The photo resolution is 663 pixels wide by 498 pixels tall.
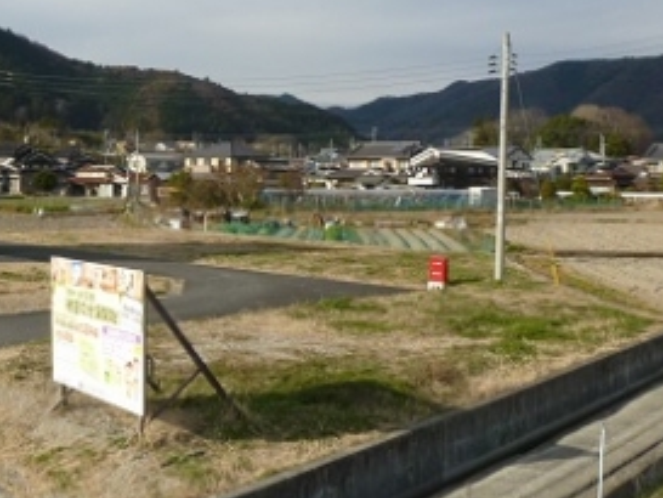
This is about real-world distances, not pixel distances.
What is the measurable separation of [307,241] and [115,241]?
8.13m

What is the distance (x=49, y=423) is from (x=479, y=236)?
3605 cm

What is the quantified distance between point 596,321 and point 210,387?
1058cm

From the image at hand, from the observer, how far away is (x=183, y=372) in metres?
13.3

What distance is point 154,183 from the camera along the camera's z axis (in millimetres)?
74139

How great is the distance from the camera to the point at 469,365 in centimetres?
1503

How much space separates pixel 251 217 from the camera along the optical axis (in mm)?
53475

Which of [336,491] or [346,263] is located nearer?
[336,491]

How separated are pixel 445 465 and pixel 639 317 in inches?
447

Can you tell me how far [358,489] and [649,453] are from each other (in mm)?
4778

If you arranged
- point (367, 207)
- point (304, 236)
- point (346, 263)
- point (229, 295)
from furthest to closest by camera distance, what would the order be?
point (367, 207)
point (304, 236)
point (346, 263)
point (229, 295)

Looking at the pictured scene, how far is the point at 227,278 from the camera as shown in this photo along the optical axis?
27120mm

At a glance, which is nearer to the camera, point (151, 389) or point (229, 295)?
point (151, 389)

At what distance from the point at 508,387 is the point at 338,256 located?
20.0 metres

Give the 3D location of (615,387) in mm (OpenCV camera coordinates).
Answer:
(4520, 2207, 16622)

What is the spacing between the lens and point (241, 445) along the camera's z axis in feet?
33.9

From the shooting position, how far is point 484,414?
12463 mm

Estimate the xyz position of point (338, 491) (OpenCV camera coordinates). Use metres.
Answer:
(0.04, 2.37, 9.64)

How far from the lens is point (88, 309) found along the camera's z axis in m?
10.6

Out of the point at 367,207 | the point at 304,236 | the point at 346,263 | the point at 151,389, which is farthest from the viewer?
the point at 367,207

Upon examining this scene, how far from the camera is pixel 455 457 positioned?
38.9 ft

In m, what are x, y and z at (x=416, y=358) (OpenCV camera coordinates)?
(1.27, 1.68, 15.37)

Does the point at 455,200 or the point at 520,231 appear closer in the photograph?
the point at 520,231
